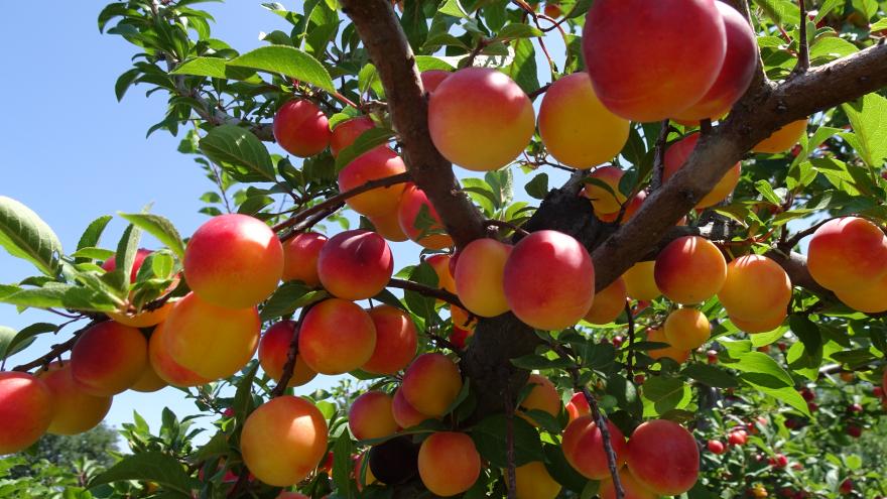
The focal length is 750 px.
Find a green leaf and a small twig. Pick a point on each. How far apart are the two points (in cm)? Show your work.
Green leaf: pixel (286, 65), depth: about 33.3 cm
Small twig: pixel (341, 199), depth: about 33.0 cm
Offset across the image: about 6.4 cm
Depth offset = 33.3 - 33.0 = 0.3 cm
Distance = sqrt(offset across the image^2 + depth offset^2) = sqrt(6.4^2 + 0.3^2) = 6.4 cm
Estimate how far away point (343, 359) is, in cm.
36.4
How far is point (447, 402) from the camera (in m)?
0.42
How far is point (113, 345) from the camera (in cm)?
33.3
